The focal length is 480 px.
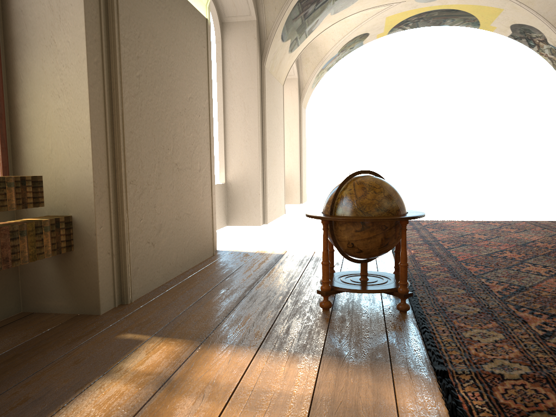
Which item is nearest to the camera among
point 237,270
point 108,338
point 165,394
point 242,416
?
point 242,416

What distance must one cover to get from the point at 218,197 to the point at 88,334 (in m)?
7.82

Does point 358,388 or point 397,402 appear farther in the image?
point 358,388

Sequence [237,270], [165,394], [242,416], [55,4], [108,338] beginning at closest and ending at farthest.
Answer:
[242,416]
[165,394]
[108,338]
[55,4]
[237,270]

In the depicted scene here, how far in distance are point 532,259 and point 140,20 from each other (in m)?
6.49

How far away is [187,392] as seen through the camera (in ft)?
10.5

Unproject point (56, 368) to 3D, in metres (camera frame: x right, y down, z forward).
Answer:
(-1.66, 1.13, 3.61)

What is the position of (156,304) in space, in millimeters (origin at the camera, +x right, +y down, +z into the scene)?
(-1342, 955, 5301)

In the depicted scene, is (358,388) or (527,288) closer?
(358,388)

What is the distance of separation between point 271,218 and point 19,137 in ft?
30.2

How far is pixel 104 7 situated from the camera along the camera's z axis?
5.02 meters

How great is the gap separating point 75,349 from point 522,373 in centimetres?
343

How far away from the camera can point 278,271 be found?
6.93m

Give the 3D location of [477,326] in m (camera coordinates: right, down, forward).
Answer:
(1.80, 0.98, 4.33)

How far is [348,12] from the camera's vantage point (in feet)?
52.3

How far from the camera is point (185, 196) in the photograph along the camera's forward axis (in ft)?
23.2

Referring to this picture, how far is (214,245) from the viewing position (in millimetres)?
8469

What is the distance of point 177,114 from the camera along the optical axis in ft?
22.2

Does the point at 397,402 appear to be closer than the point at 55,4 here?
Yes

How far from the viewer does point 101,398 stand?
3.11 m

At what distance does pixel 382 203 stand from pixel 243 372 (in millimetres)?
2249

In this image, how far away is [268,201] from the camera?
1327 centimetres

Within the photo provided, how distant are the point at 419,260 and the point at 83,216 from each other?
4.96 meters
